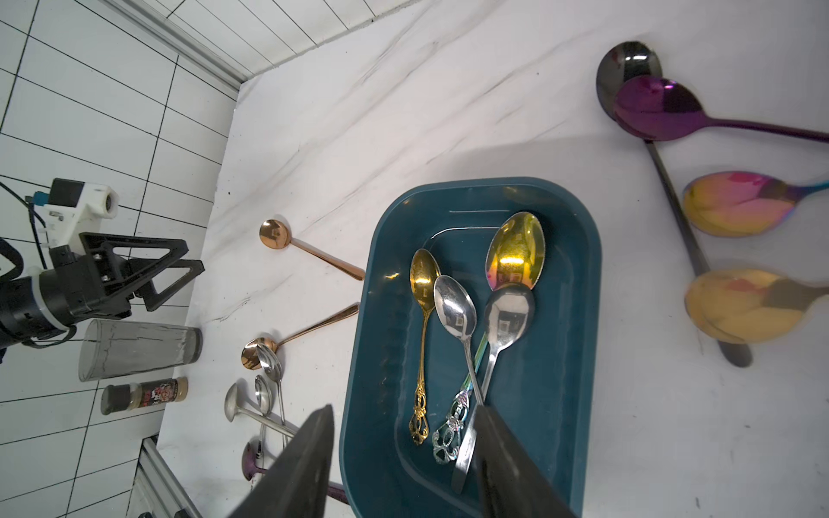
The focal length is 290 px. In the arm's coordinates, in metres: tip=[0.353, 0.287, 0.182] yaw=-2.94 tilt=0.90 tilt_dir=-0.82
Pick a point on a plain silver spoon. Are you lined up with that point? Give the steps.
Plain silver spoon: at (509, 313)
Where the gripper would land, going straight down: (517, 378)
Offset right in the picture ≈ 0.002 m
Offset up in the picture ≈ 0.045 m
Picture right, in the arm's axes = (cos(yaw), sin(yaw)) = (cos(-2.94), sin(-2.94)) = (-0.980, -0.200)
Picture up, in the arm's axes = (-sin(yaw), cos(yaw)) = (0.200, -0.980)
Move = offset right · picture right + offset up · picture up = 0.002 · (-0.980, -0.200) + 0.045 · (0.200, -0.980) = (0.007, -0.044) m
New position = tip + move = (0.353, 0.287) + (0.007, -0.044) = (0.360, 0.243) m
Length of the move = √(0.007² + (-0.044)²) = 0.045 m
Lined up (within 0.02 m)? 0.045 ≥ 0.02, so no
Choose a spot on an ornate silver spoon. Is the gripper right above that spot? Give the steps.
Ornate silver spoon: at (455, 309)
Where the gripper would land, going straight down: (517, 378)
Offset right in the picture ≈ -0.041 m
Offset up in the picture ≈ 0.050 m
Picture right, in the arm's axes = (cos(yaw), sin(yaw)) = (cos(-2.94), sin(-2.94)) = (-0.980, -0.200)
Picture up, in the arm's axes = (-sin(yaw), cos(yaw)) = (0.200, -0.980)
Move = offset right · picture right + offset up · picture up = -0.041 · (-0.980, -0.200) + 0.050 · (0.200, -0.980) = (0.050, -0.041) m
New position = tip + move = (0.353, 0.287) + (0.050, -0.041) = (0.403, 0.246) m
Length of the move = √(0.050² + (-0.041)²) = 0.065 m
Lined up (within 0.02 m)? 0.065 ≥ 0.02, so no
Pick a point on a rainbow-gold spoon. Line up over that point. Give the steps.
Rainbow-gold spoon: at (515, 251)
Where the gripper would land, going straight down: (517, 378)
Offset right in the picture ≈ 0.014 m
Offset up in the picture ≈ 0.086 m
Picture right, in the arm's axes = (cos(yaw), sin(yaw)) = (cos(-2.94), sin(-2.94)) = (-0.980, -0.200)
Picture up, in the arm's axes = (-sin(yaw), cos(yaw)) = (0.200, -0.980)
Move = offset right · picture right + offset up · picture up = 0.014 · (-0.980, -0.200) + 0.086 · (0.200, -0.980) = (0.003, -0.087) m
New position = tip + move = (0.353, 0.287) + (0.003, -0.087) = (0.356, 0.200) m
Length of the move = √(0.003² + (-0.087)²) = 0.087 m
Already lined up (within 0.02 m)? 0.087 ≥ 0.02, so no
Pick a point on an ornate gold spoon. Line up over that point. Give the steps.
Ornate gold spoon: at (424, 277)
Where the gripper would land, going straight down: (517, 378)
Offset right in the picture ≈ -0.067 m
Offset up in the picture ≈ 0.077 m
Picture right, in the arm's axes = (cos(yaw), sin(yaw)) = (cos(-2.94), sin(-2.94)) = (-0.980, -0.200)
Picture up, in the arm's axes = (-sin(yaw), cos(yaw)) = (0.200, -0.980)
Move = offset right · picture right + offset up · picture up = -0.067 · (-0.980, -0.200) + 0.077 · (0.200, -0.980) = (0.081, -0.062) m
New position = tip + move = (0.353, 0.287) + (0.081, -0.062) = (0.434, 0.225) m
Length of the move = √(0.081² + (-0.062)²) = 0.102 m
Already lined up (within 0.02 m)? 0.102 ≥ 0.02, so no
